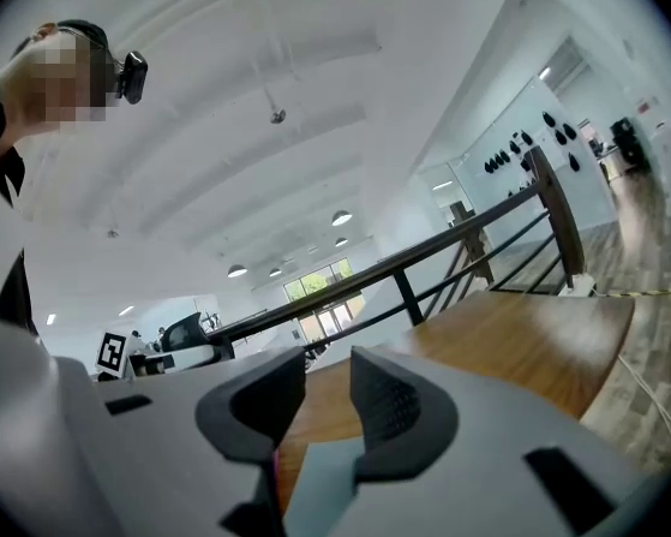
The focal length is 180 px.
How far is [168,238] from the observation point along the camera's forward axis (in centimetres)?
334.9

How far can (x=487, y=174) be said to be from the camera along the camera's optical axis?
2852 millimetres

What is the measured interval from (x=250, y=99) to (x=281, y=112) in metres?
0.844

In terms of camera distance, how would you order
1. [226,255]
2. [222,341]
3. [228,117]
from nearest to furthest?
[222,341] → [228,117] → [226,255]

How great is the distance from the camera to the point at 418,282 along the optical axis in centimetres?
227.7

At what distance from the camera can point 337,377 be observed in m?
0.582

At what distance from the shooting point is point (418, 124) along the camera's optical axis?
1.877 metres

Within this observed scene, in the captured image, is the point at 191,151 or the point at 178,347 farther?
the point at 191,151

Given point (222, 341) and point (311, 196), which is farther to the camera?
point (311, 196)

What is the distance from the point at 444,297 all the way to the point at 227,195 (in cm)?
433.7

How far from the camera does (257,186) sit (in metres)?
3.480

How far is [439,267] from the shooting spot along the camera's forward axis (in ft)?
7.612

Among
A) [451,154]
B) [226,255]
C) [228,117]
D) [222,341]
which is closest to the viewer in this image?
[222,341]

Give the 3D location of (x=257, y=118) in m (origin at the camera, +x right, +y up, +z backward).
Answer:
(-1.164, 2.256, -2.083)

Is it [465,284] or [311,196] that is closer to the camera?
[465,284]

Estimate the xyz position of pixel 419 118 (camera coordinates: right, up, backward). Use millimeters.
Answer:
(1106, 1908, -1788)

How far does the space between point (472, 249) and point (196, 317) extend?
3.015 metres

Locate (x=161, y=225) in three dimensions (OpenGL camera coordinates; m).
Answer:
(-3.804, 0.899, -2.933)

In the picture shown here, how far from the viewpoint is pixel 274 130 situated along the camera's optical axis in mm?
2448

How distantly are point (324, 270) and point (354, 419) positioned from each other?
7.403 meters

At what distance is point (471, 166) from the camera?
124.01 inches

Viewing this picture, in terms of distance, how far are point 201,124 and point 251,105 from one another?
76.1 centimetres

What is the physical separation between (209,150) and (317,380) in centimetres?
340.0
